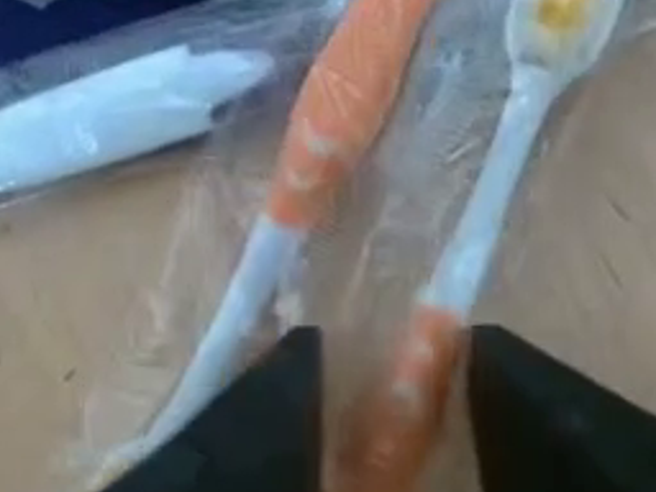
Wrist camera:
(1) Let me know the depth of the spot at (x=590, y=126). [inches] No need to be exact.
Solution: I'd say 5 in.
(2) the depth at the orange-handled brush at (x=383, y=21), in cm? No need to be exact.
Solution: Roughly 11 cm from the viewpoint.
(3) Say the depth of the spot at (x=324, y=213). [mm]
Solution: Approximately 117 mm.
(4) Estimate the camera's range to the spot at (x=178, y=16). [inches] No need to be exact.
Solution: It's 5 in away.
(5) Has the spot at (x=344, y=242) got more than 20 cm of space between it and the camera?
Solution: Nope.
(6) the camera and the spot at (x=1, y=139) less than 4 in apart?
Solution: Nope.
